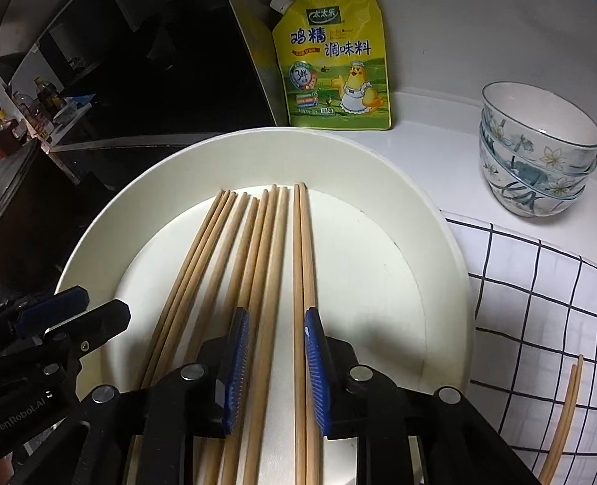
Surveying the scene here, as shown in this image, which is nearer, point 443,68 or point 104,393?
point 104,393

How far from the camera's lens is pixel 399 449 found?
1.97 inches

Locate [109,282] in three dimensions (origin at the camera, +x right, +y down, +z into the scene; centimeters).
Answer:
(-17.5, 3.6, 22.7)

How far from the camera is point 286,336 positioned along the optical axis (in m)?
0.18

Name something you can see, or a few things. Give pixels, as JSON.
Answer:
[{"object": "checked cloth", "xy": [558, 307]}]

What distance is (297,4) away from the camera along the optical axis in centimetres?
23.6

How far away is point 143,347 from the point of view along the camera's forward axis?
196 mm

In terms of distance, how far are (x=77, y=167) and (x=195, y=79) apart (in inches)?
15.97

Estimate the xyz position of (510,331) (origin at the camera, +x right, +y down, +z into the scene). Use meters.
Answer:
(0.160, 0.064, 0.166)

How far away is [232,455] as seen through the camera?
0.462 feet

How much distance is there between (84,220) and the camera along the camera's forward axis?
271 millimetres

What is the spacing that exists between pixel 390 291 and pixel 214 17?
0.29m

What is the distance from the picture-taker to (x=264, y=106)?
30.0cm

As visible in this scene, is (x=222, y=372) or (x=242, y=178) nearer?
(x=222, y=372)

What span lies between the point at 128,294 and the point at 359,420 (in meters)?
0.23

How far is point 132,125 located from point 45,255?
0.964 ft

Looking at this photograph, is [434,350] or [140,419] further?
[434,350]

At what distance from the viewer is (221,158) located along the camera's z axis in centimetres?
23.8
